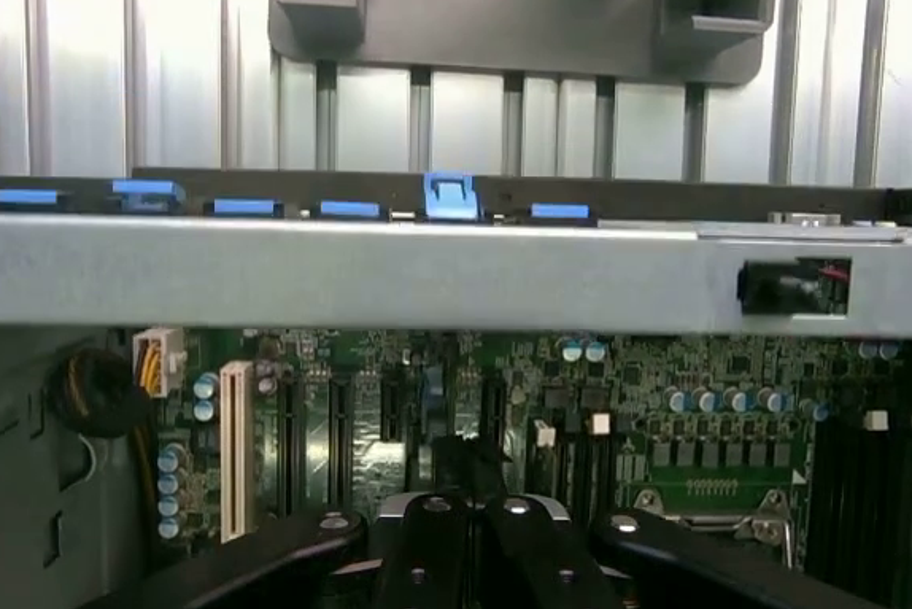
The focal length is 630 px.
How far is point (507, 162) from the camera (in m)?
0.271
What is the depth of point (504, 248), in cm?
10.0
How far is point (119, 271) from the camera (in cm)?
9.7
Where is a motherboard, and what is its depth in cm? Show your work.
Pixel: (280, 420)
Opposite edges: (158, 436), (814, 452)
Size in the image = √((814 − 158)² + (452 − 436)²) = 656 px
Actual size ≈ 27.4 cm
Distance = focal length × actual size ÷ size in the image = 630 × 27.4 ÷ 656 = 26.3 cm
